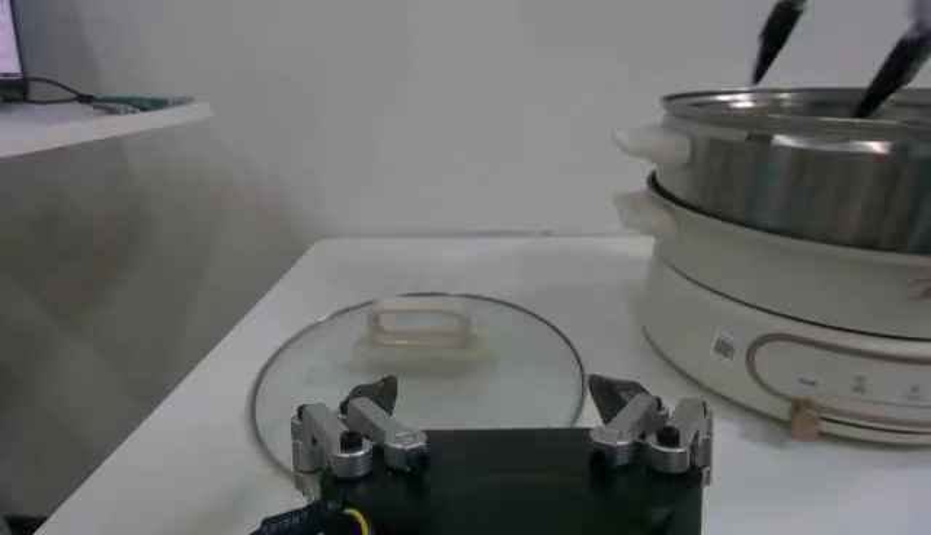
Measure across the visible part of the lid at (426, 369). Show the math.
True span: about 28.7 cm
Opposite edges: (251, 399), (572, 346)
Apparent span = sqrt((572 - 251)^2 + (399 - 346)^2) = 325 px
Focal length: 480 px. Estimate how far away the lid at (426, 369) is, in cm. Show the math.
Depth = focal length * true span / apparent span = 480 * 28.7 / 325 = 42.4 cm
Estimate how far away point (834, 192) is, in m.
0.277
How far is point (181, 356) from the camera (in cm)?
86.5
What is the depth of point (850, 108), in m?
0.462
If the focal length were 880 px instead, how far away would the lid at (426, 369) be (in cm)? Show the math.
Depth = focal length * true span / apparent span = 880 * 28.7 / 325 = 77.7 cm
